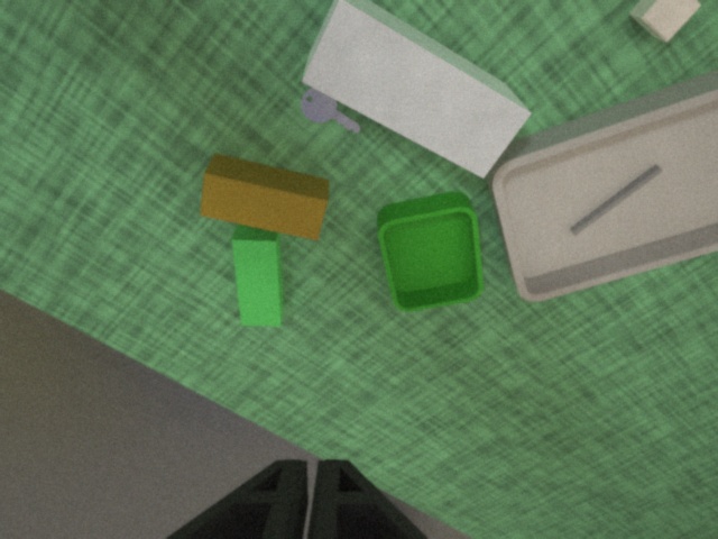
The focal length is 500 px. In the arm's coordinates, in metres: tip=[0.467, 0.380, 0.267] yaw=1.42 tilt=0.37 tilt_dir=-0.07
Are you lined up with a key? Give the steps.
Key: at (324, 109)
Going straight down, the gripper lands at: (337, 72)
Error right in the picture ≈ -0.010 m
Error up in the picture ≈ -0.024 m
Picture right, in the arm's axes = (cos(yaw), sin(yaw)) = (cos(1.42), sin(1.42)) = (0.150, 0.989)
Picture up, in the arm's axes = (-sin(yaw), cos(yaw)) = (-0.989, 0.150)
Move = error right × picture right + error up × picture up = -0.010 × (0.150, 0.989) + (-0.024) × (-0.989, 0.150) = (0.022, -0.013) m
Goal = tip + move = (0.467, 0.380) + (0.022, -0.013) = (0.489, 0.367) m
Length of the move = √(0.022² + (-0.013)²) = 0.026 m
Lined up (within 0.02 m)? 0.026 ≥ 0.02, so no
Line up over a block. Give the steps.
Block: at (413, 85)
Going straight down, the gripper lands at: (337, 72)
Error right in the picture ≈ 0.044 m
Error up in the picture ≈ 0.009 m (measured in the arm's xy plane; from this camera angle, the point appears below the landing spot)
Picture right, in the arm's axes = (cos(yaw), sin(yaw)) = (cos(1.42), sin(1.42)) = (0.150, 0.989)
Picture up, in the arm's axes = (-sin(yaw), cos(yaw)) = (-0.989, 0.150)
Move = error right × picture right + error up × picture up = 0.044 × (0.150, 0.989) + 0.009 × (-0.989, 0.150) = (-0.002, 0.045) m
Goal = tip + move = (0.467, 0.380) + (-0.002, 0.045) = (0.465, 0.425) m
Length of the move = √((-0.002)² + 0.045²) = 0.045 m
Lined up to begin with (within 0.02 m)? 0.045 ≥ 0.02, so no
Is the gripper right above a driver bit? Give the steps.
Driver bit: at (616, 199)
Going straight down, the gripper lands at: (337, 72)
Error right in the picture ≈ 0.214 m
Error up in the picture ≈ -0.094 m
Picture right, in the arm's axes = (cos(yaw), sin(yaw)) = (cos(1.42), sin(1.42)) = (0.150, 0.989)
Picture up, in the arm's axes = (-sin(yaw), cos(yaw)) = (-0.989, 0.150)
Move = error right × picture right + error up × picture up = 0.214 × (0.150, 0.989) + (-0.094) × (-0.989, 0.150) = (0.125, 0.198) m
Goal = tip + move = (0.467, 0.380) + (0.125, 0.198) = (0.592, 0.578) m
Length of the move = √(0.125² + 0.198²) = 0.234 m
Lined up (within 0.02 m)? 0.234 ≥ 0.02, so no
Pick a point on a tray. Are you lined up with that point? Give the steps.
Tray: at (431, 250)
Going straight down, the gripper lands at: (337, 72)
Error right in the picture ≈ 0.074 m
Error up in the picture ≈ -0.143 m
Picture right, in the arm's axes = (cos(yaw), sin(yaw)) = (cos(1.42), sin(1.42)) = (0.150, 0.989)
Picture up, in the arm's axes = (-sin(yaw), cos(yaw)) = (-0.989, 0.150)
Move = error right × picture right + error up × picture up = 0.074 × (0.150, 0.989) + (-0.143) × (-0.989, 0.150) = (0.153, 0.052) m
Goal = tip + move = (0.467, 0.380) + (0.153, 0.052) = (0.620, 0.432) m
Length of the move = √(0.153² + 0.052²) = 0.162 m
Lined up (within 0.02 m)? 0.162 ≥ 0.02, so no
